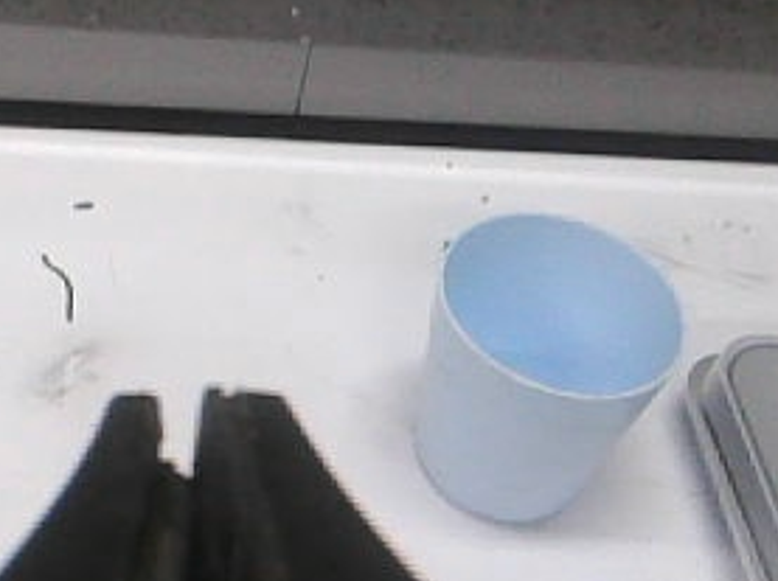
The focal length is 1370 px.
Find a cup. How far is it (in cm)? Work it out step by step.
Location: (554, 338)
Opposite edges: (518, 521), (577, 223)
Size in pixels = √((577 - 518)² + (521 - 223)²) = 304 px
True size ≈ 9.9 cm
Distance = focal length × true size / size in pixels = 1370 × 9.9 / 304 = 44.6 cm
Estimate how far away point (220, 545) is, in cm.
10.4
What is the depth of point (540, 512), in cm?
45.6
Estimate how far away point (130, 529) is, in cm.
9.8
